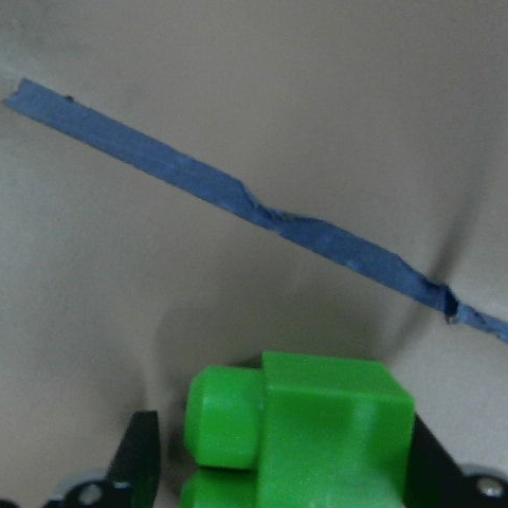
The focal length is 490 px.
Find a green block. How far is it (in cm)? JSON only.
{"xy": [316, 428], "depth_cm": 12.3}
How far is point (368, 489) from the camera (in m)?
0.124
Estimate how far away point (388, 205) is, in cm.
15.1
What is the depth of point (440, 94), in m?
0.148
